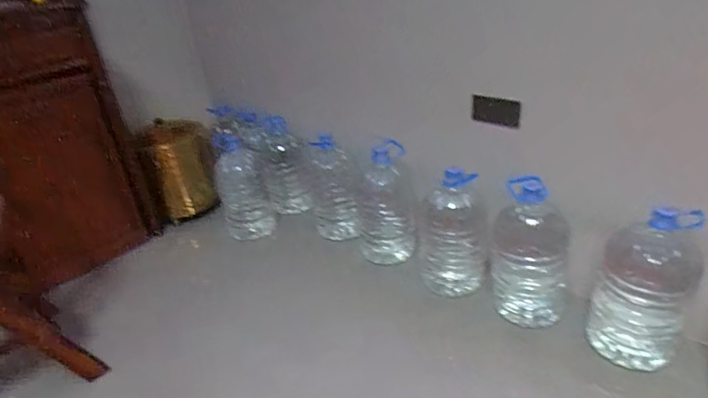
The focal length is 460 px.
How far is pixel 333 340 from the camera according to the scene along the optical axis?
198.1 centimetres

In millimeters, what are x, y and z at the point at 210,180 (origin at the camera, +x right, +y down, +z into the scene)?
(-703, -91, 2238)

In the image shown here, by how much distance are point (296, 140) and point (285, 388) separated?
1.107m

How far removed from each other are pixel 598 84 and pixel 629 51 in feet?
0.387

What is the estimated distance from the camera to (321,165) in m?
2.044

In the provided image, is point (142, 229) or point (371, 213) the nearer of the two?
point (371, 213)

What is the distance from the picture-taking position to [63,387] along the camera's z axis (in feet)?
5.168

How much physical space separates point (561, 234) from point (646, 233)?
0.318 meters

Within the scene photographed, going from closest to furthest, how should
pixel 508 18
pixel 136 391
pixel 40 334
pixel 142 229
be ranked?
pixel 508 18, pixel 40 334, pixel 136 391, pixel 142 229

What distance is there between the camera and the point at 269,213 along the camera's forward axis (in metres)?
2.237

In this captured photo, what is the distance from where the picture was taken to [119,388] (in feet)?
5.359

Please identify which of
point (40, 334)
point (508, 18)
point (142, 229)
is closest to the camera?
point (508, 18)

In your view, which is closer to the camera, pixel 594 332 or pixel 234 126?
pixel 594 332

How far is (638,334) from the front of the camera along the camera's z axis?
1.342m

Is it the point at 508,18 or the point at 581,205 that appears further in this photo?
the point at 581,205

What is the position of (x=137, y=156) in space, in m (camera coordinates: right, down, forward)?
(-1.015, -0.201, 2.140)

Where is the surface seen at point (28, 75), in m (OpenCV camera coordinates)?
(-1.187, -0.450, 1.668)

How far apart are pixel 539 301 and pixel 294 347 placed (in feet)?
3.443

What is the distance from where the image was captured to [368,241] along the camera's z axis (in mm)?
1937

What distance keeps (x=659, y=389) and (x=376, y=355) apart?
91.6cm

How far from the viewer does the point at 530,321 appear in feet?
4.989

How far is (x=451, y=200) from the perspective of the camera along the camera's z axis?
62.23 inches

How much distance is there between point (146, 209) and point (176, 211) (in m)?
0.173
